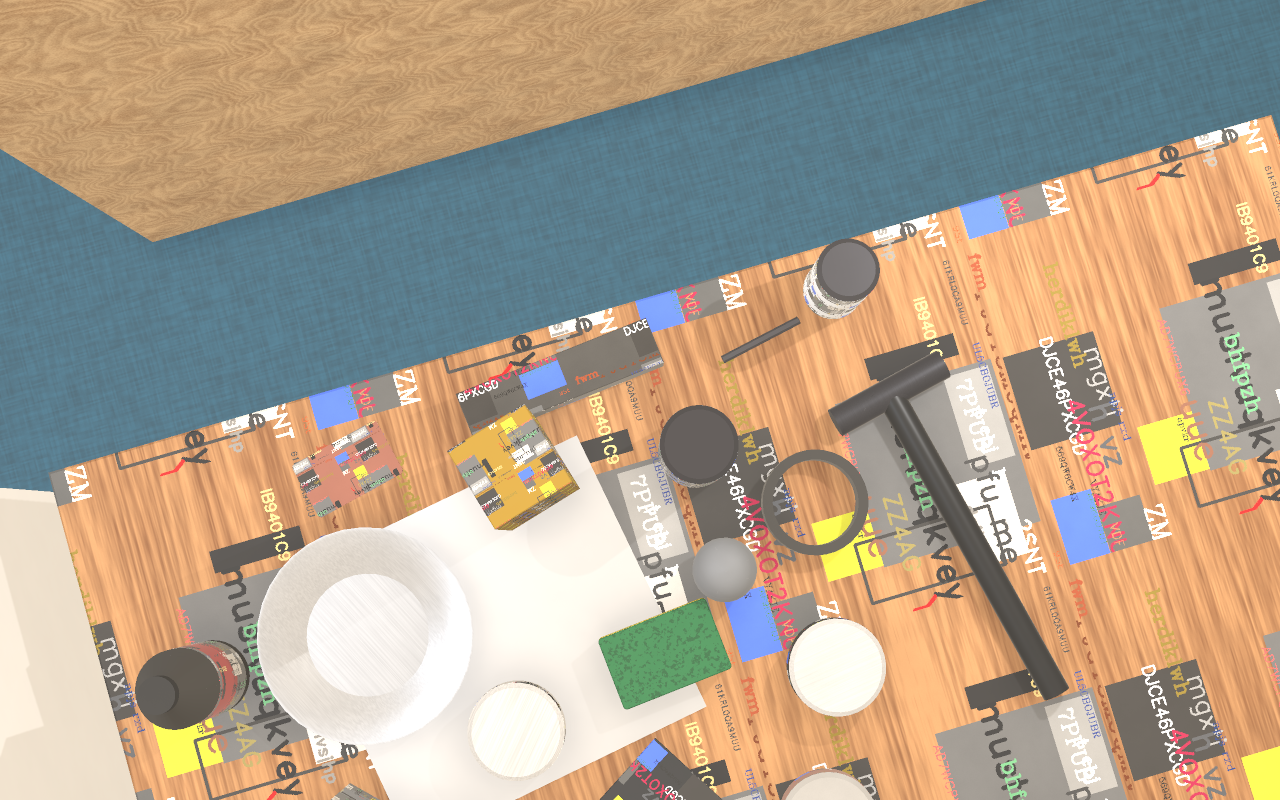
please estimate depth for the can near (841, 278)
Approximately 155 cm
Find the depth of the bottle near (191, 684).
Approximately 150 cm
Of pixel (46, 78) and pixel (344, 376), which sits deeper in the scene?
Pixel (344, 376)
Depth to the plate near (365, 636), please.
Approximately 166 cm
